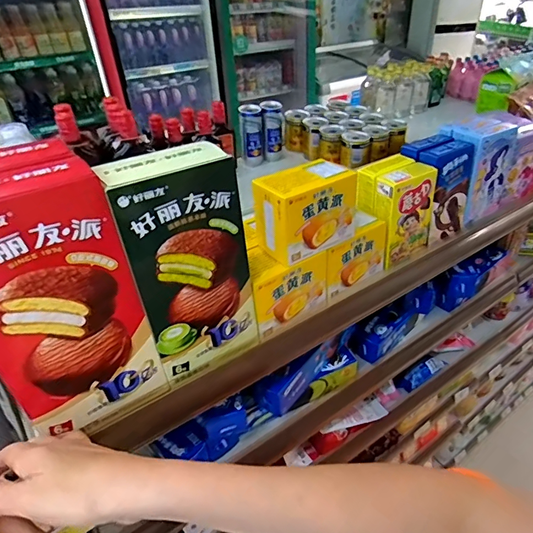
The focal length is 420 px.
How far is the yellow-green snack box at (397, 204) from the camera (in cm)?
62.5
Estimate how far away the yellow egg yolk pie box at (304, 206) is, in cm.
50.4
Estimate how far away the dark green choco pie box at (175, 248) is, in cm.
42.4
